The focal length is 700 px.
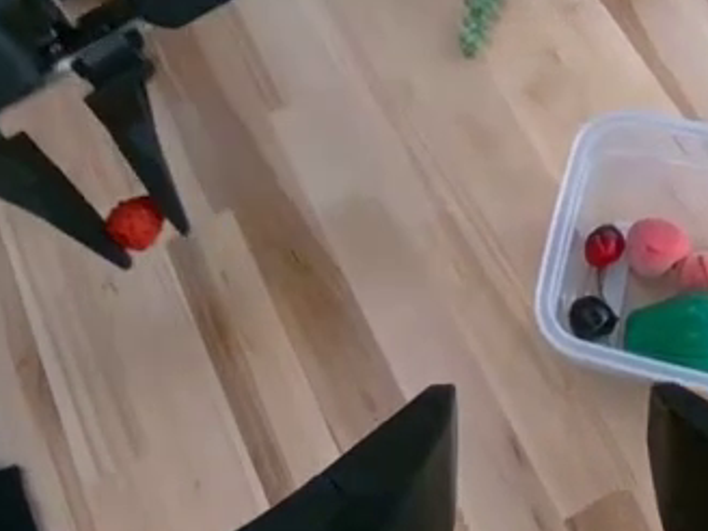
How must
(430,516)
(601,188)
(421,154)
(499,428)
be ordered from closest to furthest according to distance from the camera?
1. (430,516)
2. (499,428)
3. (601,188)
4. (421,154)

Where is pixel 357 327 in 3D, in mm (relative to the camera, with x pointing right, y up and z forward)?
(4, -35, 400)

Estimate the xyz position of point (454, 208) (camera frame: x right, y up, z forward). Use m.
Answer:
(0.060, 0.034, 0.412)

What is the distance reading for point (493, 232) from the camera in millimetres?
401

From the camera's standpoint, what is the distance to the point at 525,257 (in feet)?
1.28

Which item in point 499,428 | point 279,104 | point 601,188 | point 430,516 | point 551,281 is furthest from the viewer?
point 279,104

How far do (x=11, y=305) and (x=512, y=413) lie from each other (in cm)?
30.1

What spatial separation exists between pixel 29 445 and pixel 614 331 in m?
0.33

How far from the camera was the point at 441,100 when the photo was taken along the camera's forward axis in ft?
1.44

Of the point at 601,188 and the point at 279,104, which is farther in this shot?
the point at 279,104

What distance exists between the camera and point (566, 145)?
1.343 ft

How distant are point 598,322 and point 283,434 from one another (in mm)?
179

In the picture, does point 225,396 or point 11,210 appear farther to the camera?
point 11,210

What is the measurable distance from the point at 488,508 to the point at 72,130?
0.35m

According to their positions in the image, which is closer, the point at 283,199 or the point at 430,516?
the point at 430,516

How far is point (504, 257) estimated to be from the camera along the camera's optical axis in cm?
39.4

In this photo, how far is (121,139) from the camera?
1.053 feet

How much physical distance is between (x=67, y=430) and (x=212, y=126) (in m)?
0.20

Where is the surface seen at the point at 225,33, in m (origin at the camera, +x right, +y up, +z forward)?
(-0.081, 0.153, 0.495)

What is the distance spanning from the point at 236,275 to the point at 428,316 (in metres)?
0.12

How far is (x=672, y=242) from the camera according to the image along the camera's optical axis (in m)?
0.35

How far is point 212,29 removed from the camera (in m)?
0.50

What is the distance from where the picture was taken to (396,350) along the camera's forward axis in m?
0.39
